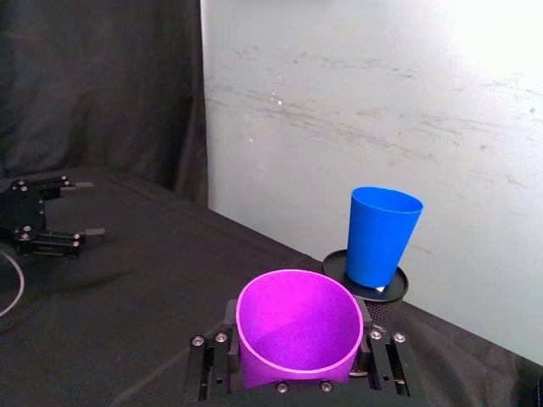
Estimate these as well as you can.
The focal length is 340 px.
Operator: What gripper opening do I need for the blue cup at (385, 215)?
Robot: I'd put it at 2.0 in.
